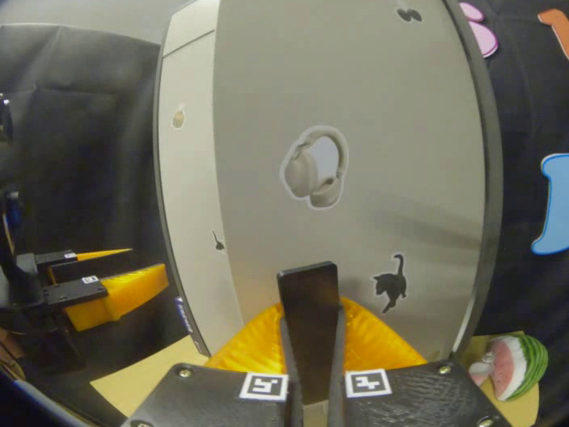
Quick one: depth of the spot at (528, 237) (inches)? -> 14.3
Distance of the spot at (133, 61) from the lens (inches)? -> 25.6
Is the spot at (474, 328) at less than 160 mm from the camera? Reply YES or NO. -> NO
